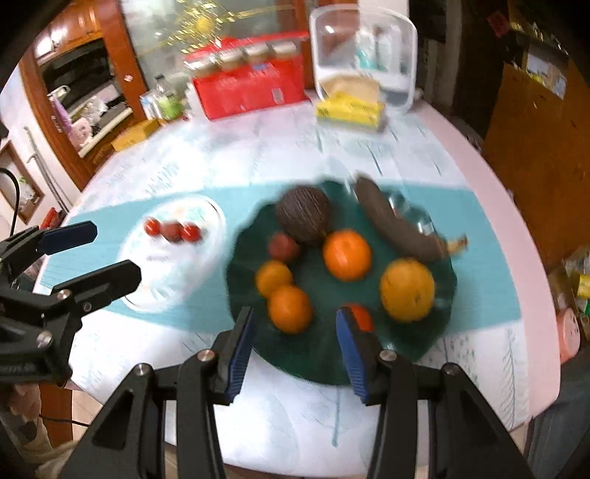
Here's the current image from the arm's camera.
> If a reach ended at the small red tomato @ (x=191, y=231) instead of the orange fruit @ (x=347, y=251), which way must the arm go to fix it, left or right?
Right
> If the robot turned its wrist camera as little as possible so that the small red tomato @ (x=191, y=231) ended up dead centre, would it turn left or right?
Left
